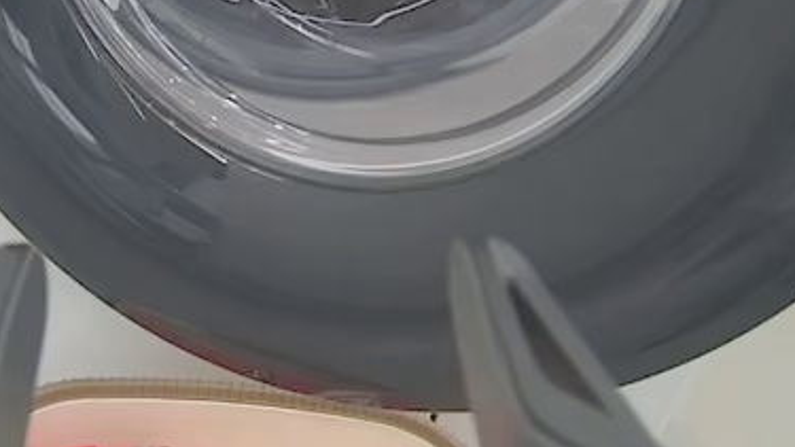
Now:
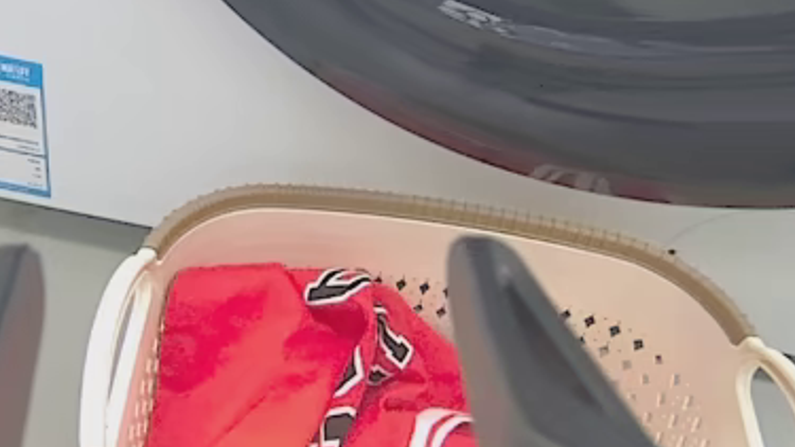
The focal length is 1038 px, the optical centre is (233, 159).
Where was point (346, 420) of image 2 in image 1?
out of view
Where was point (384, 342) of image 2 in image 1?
out of view
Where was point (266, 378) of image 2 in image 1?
out of view
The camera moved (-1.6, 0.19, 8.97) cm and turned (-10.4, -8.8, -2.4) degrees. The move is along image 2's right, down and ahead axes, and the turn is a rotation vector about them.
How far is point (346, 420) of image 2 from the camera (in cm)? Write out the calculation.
In image 1: out of view, so can't triangulate
Depth ≈ 46.1 cm
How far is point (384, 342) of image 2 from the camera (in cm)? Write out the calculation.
In image 1: out of view, so can't triangulate
Depth ≈ 47.8 cm
